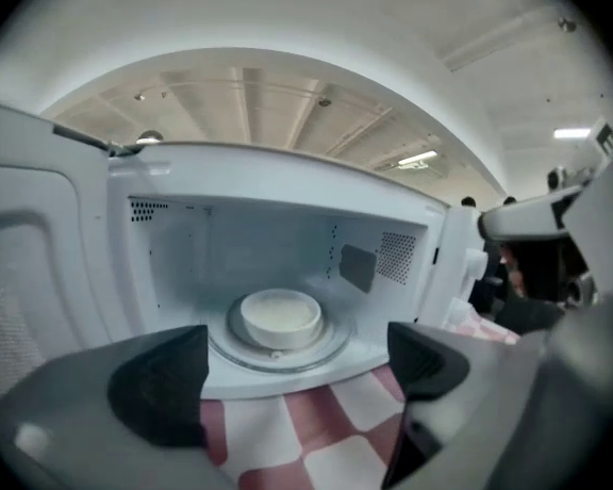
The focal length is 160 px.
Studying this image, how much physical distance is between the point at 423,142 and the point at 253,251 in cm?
442.9

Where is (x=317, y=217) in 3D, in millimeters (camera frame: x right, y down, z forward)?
(28, -67, 393)

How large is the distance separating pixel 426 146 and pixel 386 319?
4.600m

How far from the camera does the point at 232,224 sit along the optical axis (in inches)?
12.85

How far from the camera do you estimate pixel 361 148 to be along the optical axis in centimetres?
389.9

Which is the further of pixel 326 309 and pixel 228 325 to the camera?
pixel 326 309

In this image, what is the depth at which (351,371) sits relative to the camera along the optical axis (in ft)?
0.585

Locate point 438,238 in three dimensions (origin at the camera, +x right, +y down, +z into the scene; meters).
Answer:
(0.171, -0.009, 0.177)

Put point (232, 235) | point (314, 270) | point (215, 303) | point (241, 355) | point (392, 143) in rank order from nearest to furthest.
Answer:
point (241, 355), point (215, 303), point (232, 235), point (314, 270), point (392, 143)

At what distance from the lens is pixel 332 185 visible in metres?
0.115

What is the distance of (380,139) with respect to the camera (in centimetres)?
332.5

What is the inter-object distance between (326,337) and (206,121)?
16.476 feet

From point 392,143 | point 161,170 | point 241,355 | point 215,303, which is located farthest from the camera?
point 392,143

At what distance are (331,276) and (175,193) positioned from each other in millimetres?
345

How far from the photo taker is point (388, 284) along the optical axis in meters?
0.217

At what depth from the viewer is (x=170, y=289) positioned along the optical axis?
0.151 meters

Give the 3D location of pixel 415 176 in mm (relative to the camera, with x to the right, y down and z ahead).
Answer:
(3192, -1987, 4046)

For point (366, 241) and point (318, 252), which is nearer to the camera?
point (366, 241)

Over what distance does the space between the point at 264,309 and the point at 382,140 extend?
4541mm

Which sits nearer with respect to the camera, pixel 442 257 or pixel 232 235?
pixel 442 257

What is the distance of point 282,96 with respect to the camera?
2596 millimetres

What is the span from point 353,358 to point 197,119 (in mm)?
5022

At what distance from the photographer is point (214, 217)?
0.308m
